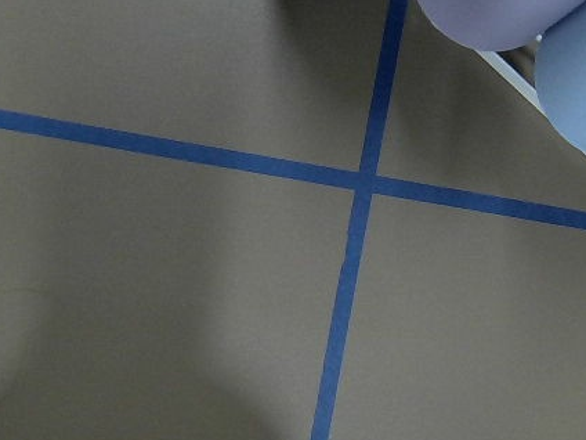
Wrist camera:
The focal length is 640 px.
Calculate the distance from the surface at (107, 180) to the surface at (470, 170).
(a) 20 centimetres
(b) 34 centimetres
a
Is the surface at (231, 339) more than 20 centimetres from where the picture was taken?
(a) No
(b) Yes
b
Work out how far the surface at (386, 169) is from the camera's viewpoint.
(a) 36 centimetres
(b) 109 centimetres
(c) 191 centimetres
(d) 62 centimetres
a
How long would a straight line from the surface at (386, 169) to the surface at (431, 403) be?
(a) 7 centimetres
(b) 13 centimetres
b
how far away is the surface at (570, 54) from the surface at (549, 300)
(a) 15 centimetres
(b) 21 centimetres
a
